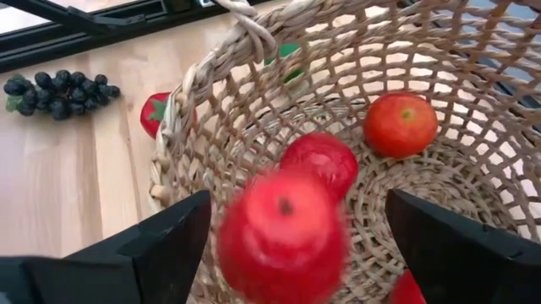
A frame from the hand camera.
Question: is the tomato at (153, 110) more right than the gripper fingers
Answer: No.

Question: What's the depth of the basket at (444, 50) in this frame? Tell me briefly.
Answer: Looks like 24.7 centimetres.

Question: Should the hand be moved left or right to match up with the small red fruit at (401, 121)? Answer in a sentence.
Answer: That's right.

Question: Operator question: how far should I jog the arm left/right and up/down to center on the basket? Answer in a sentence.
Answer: It needs 14.6 centimetres to the right and 5.7 centimetres up.

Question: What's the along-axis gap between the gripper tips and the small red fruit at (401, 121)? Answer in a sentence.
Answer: It's 18.2 centimetres.

